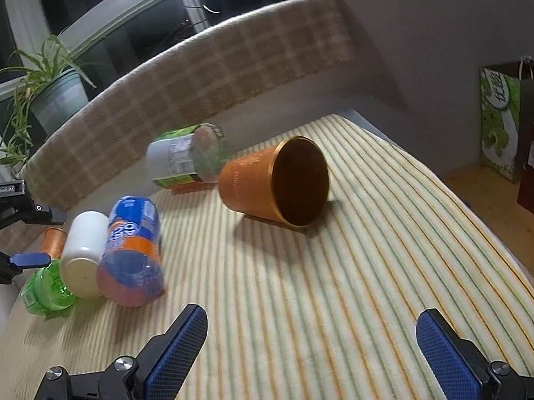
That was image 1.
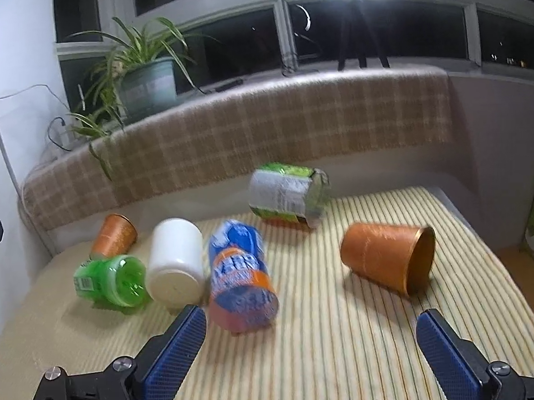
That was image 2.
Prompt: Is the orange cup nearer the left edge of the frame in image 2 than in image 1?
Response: no

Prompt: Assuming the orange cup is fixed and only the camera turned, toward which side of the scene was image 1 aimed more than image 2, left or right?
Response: right

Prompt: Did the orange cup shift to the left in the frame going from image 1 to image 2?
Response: no

